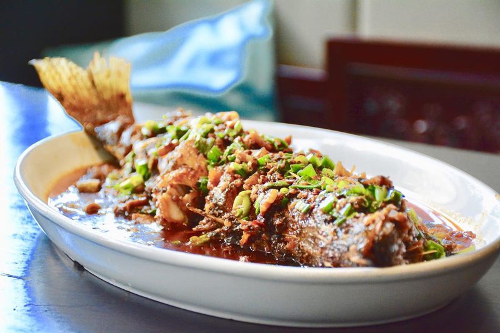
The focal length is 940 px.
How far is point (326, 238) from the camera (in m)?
0.514
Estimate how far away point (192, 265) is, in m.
0.483
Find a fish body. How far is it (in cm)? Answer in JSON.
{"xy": [234, 178], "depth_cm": 58.7}
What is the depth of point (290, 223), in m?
0.543
